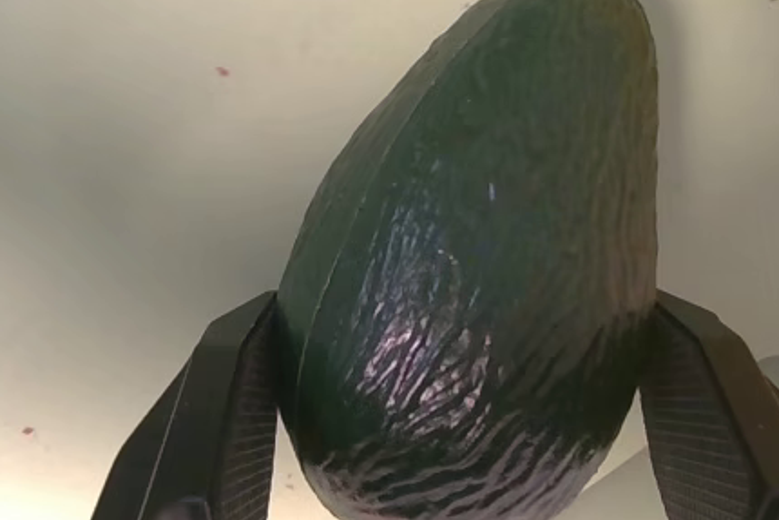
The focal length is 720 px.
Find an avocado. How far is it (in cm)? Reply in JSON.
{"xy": [468, 292], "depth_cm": 9.5}
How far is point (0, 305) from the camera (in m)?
0.139
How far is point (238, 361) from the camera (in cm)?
9.9
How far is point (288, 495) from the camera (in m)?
0.153
